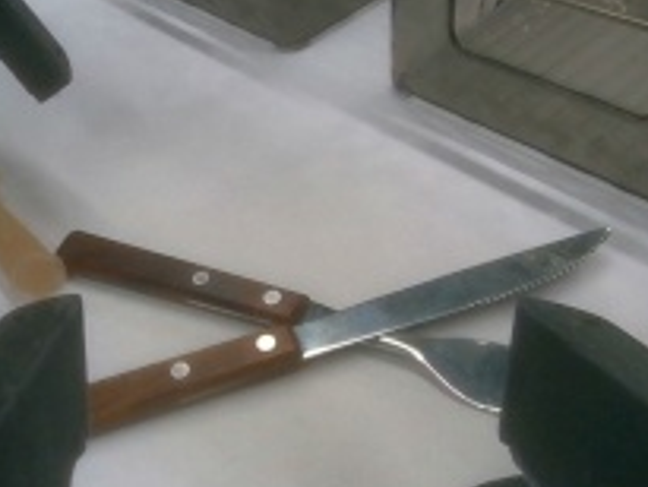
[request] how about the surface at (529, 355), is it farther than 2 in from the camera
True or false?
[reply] true
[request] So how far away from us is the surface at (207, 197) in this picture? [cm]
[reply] Roughly 27.5 cm.
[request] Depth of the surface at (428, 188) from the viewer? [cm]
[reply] The camera is 27.0 cm from the surface at (428, 188).
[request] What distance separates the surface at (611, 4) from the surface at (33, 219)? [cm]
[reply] Somewhere around 21.9 cm.
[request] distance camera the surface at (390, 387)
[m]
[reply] 0.208 m from the camera.
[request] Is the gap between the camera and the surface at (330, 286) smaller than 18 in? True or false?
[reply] true
